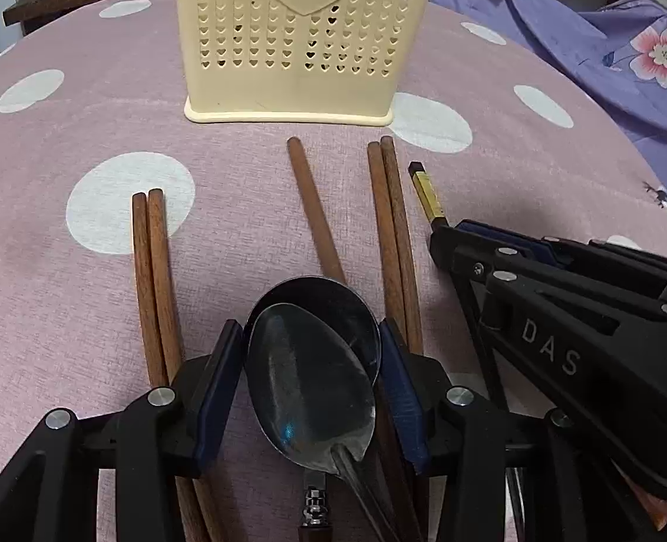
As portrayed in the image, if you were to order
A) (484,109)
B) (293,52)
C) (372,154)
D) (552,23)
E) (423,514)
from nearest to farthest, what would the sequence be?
(423,514), (293,52), (372,154), (484,109), (552,23)

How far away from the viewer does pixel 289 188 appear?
0.173m

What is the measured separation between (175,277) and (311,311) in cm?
6.2

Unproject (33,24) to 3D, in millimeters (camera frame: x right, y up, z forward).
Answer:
(-613, 490, 415)

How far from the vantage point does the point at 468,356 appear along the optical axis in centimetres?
14.1

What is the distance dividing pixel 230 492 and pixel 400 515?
56 millimetres

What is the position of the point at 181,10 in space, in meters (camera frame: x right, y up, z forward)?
(-0.073, 0.126, 0.132)

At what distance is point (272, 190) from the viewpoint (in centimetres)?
17.1

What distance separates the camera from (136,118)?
187 mm

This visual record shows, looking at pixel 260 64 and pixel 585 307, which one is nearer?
pixel 585 307

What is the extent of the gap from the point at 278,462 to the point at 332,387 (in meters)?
0.034

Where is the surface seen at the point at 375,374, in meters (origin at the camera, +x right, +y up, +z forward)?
(0.013, -0.033, 0.111)

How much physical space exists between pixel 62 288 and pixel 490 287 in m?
0.160

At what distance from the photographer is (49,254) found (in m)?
0.130

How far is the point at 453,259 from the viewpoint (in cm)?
13.9

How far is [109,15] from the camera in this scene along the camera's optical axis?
0.286m

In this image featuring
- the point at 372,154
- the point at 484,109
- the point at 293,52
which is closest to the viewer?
the point at 293,52

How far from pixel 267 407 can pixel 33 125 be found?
0.242m

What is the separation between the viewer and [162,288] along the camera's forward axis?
130 millimetres

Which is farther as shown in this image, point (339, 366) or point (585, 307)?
point (339, 366)

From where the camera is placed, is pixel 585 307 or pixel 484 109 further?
pixel 484 109

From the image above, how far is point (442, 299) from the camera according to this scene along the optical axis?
15.3 cm

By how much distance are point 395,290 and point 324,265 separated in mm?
31
